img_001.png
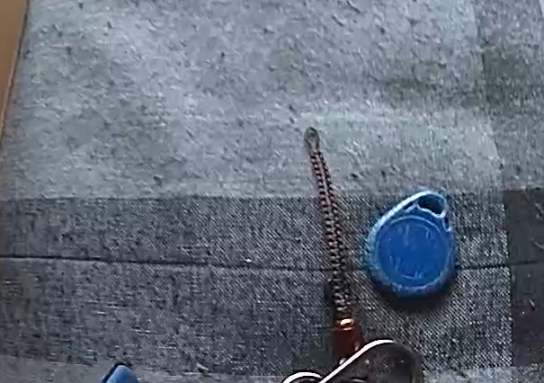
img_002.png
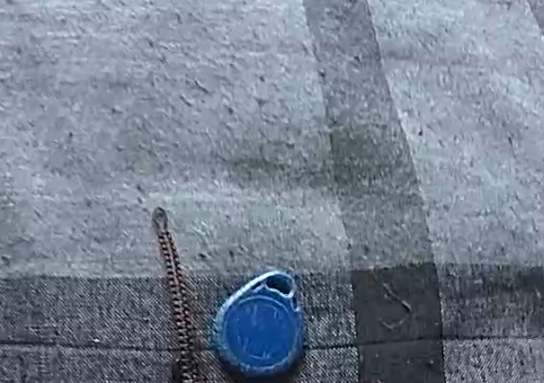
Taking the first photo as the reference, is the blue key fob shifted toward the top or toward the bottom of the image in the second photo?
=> toward the bottom
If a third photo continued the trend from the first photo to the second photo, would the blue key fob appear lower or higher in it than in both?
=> lower
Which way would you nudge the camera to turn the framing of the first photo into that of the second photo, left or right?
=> right
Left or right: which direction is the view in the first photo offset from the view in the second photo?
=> left
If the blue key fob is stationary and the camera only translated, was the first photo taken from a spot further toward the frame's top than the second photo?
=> no
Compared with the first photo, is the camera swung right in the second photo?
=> yes
